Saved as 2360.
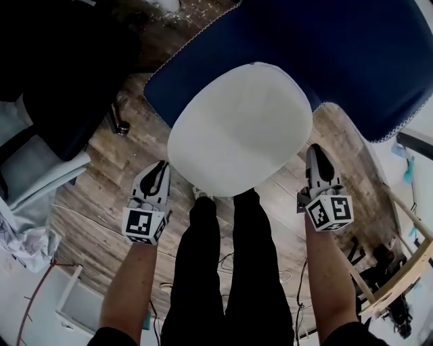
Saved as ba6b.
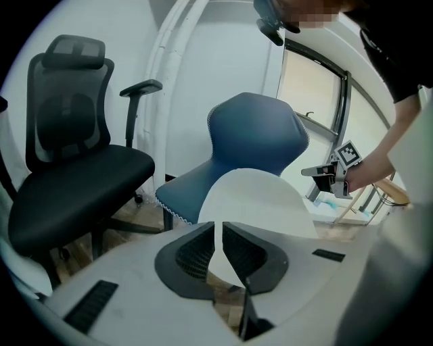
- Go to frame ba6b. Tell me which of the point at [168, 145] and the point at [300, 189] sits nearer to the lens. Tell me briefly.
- The nearer one is the point at [168, 145].
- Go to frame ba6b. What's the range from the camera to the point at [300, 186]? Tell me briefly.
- It's roughly 102.5 cm from the lens.
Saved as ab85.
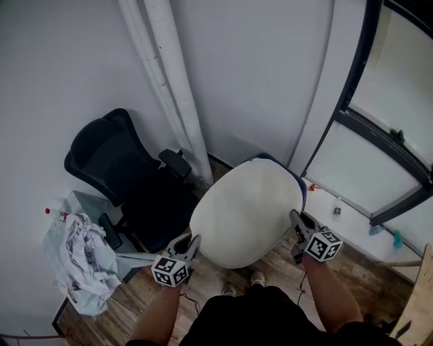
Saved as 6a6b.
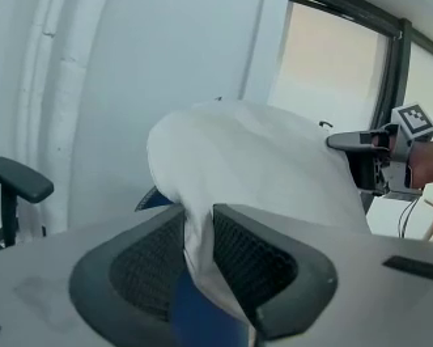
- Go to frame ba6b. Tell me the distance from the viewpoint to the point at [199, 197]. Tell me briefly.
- Looks like 25.1 cm.
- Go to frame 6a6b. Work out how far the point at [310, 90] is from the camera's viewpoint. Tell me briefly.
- I'd estimate 99.5 cm.
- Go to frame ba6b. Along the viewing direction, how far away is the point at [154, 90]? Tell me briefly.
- Looks like 28.7 cm.
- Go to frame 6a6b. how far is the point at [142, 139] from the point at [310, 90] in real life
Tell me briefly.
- 92.1 cm
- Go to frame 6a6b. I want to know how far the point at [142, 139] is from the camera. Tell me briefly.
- About 72.8 cm.
